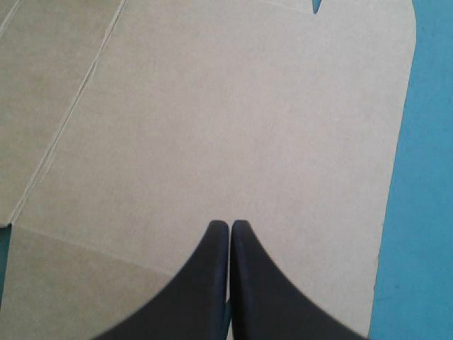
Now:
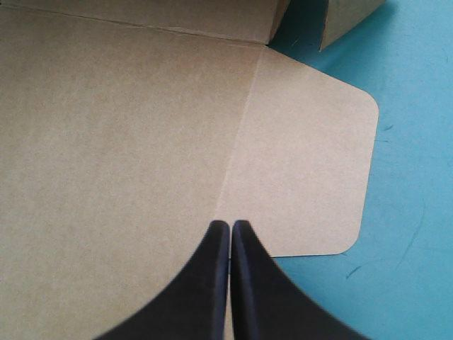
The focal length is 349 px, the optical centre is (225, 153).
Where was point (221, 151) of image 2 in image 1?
[143, 239]
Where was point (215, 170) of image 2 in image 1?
[136, 258]
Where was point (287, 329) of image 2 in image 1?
on the gripper
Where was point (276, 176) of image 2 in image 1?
hidden
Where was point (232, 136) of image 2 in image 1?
[155, 222]
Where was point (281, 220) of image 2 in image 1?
hidden
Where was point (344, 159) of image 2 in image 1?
hidden
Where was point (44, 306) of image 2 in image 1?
out of view
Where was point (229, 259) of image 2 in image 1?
on the gripper
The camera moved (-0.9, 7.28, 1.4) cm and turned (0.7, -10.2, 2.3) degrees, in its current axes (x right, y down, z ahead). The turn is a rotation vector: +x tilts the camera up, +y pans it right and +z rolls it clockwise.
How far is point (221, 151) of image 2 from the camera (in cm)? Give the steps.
In image 1: (143, 239)
Lens distortion: small
Without the rotation = (143, 239) rotated by (-0.7, 10.2, -2.3) degrees = (210, 243)
Shift in y = 243 - 151 = 92 px
Pixels from centre = 243 - 153 = 90 px
Depth = (focal length × move down - pixels from centre × move ahead) / shift = (349 × 7.28 - 90 × 1.4) / 92 = (2540.72 - 126) / 92 = 2414.72 / 92 = 26.2 cm
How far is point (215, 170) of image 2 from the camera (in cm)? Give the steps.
In image 1: (136, 258)
Lens distortion: small
Without the rotation = (136, 258) rotated by (-0.7, 10.2, -2.3) degrees = (204, 262)
Shift in y = 262 - 170 = 92 px
Pixels from centre = 262 - 153 = 109 px
Depth = (focal length × move down - pixels from centre × move ahead) / shift = (349 × 7.28 - 109 × 1.4) / 92 = (2540.72 - 152.6) / 92 = 2388.12 / 92 = 26.0 cm
